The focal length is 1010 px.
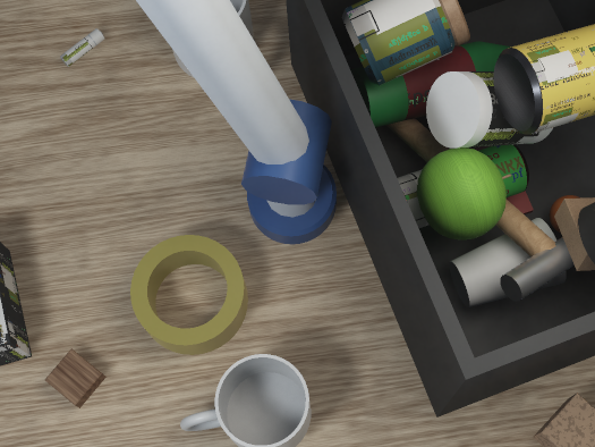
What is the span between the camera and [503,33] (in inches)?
42.50

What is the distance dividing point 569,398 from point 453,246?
0.606 ft

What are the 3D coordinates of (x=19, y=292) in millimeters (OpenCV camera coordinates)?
(-277, 68, 1011)

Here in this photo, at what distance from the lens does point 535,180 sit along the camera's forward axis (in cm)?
102.6

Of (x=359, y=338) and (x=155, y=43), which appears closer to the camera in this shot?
(x=359, y=338)

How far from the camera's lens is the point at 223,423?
884 mm

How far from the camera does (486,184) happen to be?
2.852ft

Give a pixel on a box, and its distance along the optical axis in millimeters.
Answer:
(583, 440), 905 millimeters

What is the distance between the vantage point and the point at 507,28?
1.081 m

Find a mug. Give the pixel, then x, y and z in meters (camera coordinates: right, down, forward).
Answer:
[258,406], at (-0.037, 0.175, 0.963)

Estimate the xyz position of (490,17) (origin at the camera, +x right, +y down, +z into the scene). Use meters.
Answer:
(0.208, -0.222, 1.086)

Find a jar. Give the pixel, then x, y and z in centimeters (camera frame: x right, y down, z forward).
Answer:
[406,26], at (9.5, -17.3, 88.3)

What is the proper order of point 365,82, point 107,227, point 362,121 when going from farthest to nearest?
point 107,227 > point 365,82 > point 362,121

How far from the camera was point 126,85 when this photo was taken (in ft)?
3.537

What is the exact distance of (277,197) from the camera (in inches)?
35.73

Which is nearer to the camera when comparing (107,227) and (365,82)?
(365,82)

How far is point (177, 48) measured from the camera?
688 mm

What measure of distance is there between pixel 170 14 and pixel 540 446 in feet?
1.815

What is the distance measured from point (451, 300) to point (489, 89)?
22.7 cm

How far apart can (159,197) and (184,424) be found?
0.249 meters
